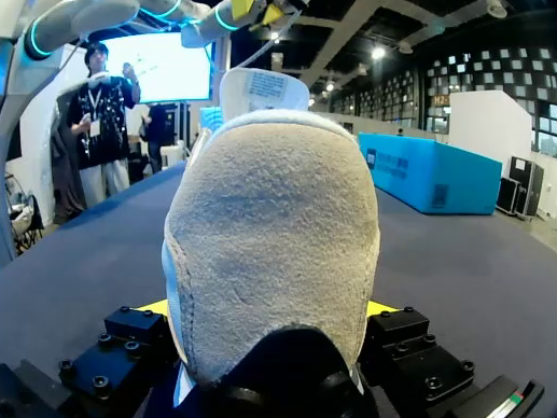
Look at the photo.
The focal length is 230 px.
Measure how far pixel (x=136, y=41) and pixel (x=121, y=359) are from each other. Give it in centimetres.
217.1 centimetres.

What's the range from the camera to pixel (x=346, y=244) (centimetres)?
6.1 centimetres.

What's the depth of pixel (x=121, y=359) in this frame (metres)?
0.046 metres.

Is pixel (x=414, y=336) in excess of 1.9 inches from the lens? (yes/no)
Yes.

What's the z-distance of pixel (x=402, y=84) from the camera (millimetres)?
5043 millimetres.

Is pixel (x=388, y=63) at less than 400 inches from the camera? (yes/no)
Yes.

